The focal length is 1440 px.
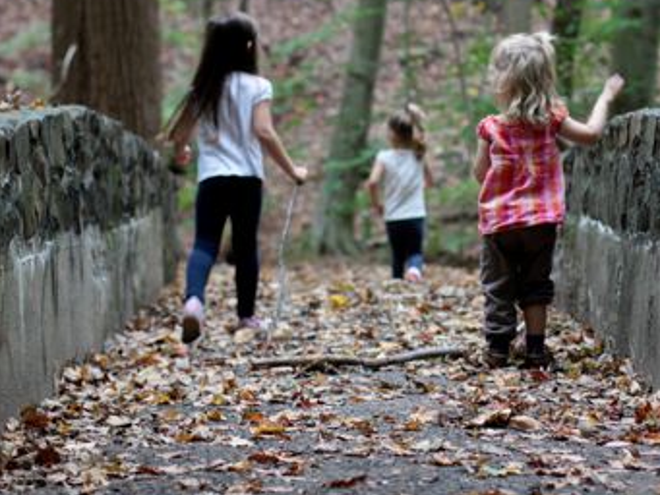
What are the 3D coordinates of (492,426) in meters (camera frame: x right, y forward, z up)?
(0.69, 6.11, -0.76)

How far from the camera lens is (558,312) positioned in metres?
10.5

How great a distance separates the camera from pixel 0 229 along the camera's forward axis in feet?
20.1

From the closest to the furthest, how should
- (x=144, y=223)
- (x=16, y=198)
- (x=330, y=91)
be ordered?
(x=16, y=198), (x=144, y=223), (x=330, y=91)

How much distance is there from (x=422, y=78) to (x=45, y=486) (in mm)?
21076

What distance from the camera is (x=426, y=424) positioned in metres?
6.19

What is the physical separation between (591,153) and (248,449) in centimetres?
425

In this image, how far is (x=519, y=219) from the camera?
7.57 m

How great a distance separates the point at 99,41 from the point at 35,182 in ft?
21.5

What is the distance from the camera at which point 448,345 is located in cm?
860

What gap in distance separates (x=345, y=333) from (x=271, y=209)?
1535cm

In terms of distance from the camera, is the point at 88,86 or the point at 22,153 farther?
the point at 88,86

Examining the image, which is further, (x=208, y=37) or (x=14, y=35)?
(x=14, y=35)

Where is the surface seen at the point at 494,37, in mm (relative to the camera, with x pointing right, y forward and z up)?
(2318, 20136, 2962)

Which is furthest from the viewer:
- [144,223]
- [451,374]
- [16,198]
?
[144,223]

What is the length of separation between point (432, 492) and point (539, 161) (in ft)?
9.79

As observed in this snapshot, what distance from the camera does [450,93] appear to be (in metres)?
19.6

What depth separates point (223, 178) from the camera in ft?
29.5

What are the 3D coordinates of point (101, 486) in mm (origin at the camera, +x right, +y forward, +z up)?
(-816, 5251, -855)

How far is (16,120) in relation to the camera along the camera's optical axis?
22.6 ft

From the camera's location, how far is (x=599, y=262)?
874cm

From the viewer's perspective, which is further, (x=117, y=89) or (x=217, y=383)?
(x=117, y=89)

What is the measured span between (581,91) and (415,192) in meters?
4.05
